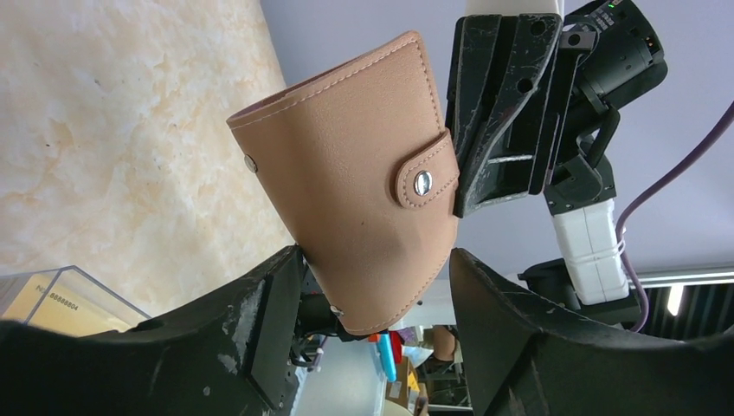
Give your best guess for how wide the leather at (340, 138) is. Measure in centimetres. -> 7.5 centimetres.
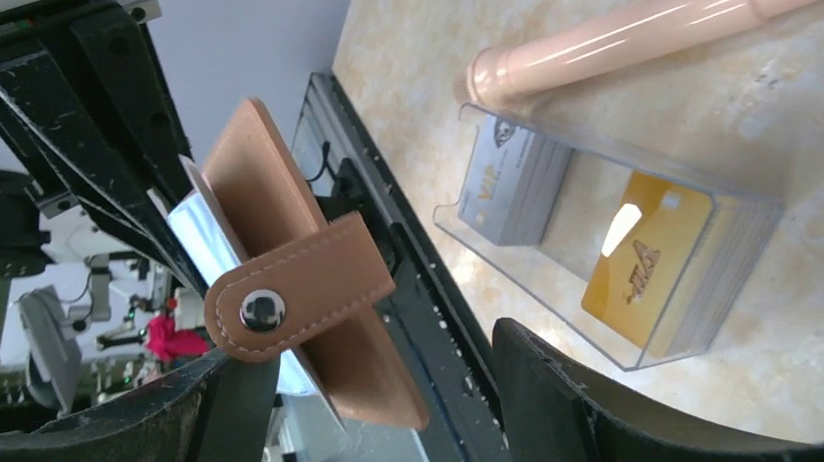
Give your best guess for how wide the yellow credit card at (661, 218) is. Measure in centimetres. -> 4.4 centimetres.
